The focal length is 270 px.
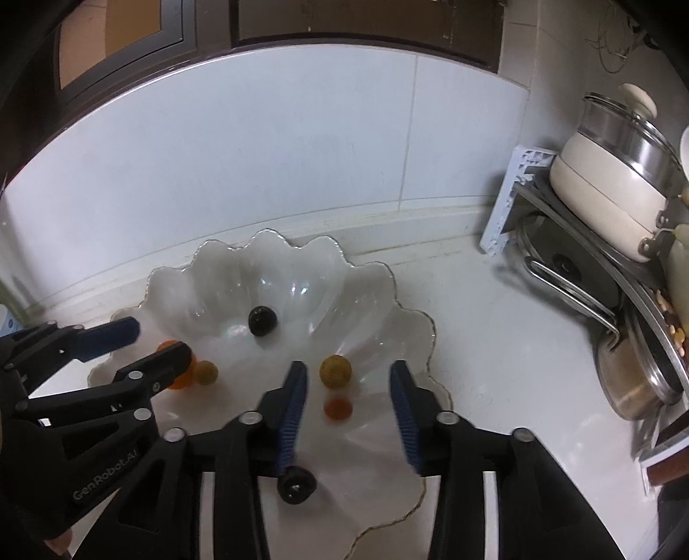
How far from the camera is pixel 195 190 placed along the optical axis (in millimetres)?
221

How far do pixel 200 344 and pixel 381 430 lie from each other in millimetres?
188

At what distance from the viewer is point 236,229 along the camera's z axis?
10.78 inches

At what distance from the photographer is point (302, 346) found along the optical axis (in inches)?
9.50

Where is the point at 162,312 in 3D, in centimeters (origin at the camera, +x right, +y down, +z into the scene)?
(-18.4, 1.7, 21.6)

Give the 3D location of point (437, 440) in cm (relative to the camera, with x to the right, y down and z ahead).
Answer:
(2.8, 4.5, 7.1)

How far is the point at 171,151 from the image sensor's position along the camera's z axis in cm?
18.1

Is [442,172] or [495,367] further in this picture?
[442,172]

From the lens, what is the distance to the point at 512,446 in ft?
0.195

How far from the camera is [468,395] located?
0.714 ft

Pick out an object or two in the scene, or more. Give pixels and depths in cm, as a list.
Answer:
- blurred red fruit [338,408]: 19.9 cm
- dark fruit [263,321]: 23.6 cm

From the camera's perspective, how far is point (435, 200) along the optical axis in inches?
12.83

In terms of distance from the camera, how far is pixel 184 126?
0.168 metres

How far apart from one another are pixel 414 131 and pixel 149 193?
0.952 ft

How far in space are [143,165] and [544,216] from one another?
55.5cm

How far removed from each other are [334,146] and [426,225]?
6.51 inches

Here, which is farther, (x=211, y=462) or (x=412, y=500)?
(x=412, y=500)
